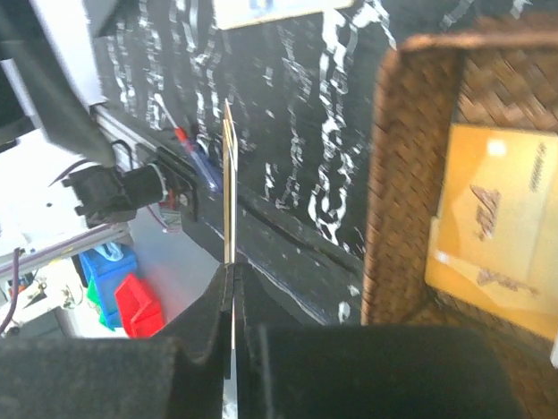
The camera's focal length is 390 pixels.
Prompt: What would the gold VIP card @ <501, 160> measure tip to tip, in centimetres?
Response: I'd put the gold VIP card @ <501, 160> at 8.4 cm.

